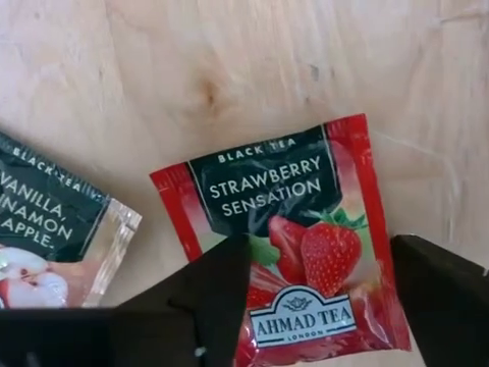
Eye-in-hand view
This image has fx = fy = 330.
Prompt: After a pan to centre the dark vanilla sachet at (33, 229) that stops halfway, on which side of centre does the dark vanilla sachet at (33, 229) remain, right or left?
(a) right
(b) left
Response: (b) left

Prompt: If every pixel's x is replaced by image width minus x, does the dark vanilla sachet at (33, 229) then sit to the right or left of the red strawberry sachet at (287, 224)?
(a) right
(b) left
Response: (a) right

